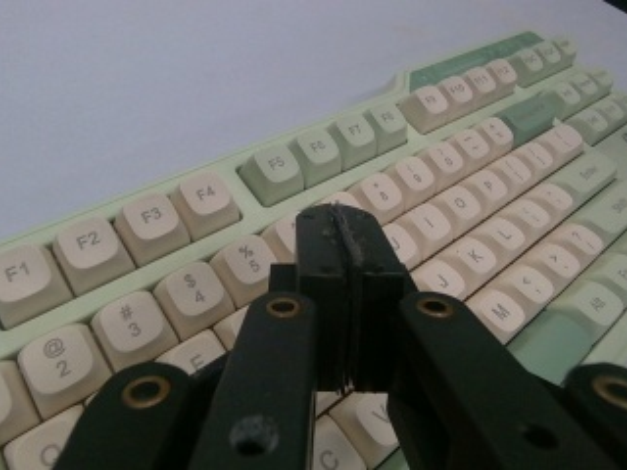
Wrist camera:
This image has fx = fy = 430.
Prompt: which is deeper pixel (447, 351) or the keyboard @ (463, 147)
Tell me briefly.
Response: The keyboard @ (463, 147), by depth.

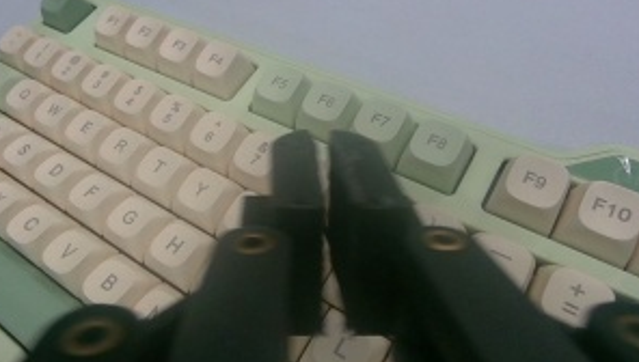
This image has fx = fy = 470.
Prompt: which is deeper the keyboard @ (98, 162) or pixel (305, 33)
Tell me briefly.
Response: Pixel (305, 33), by depth.

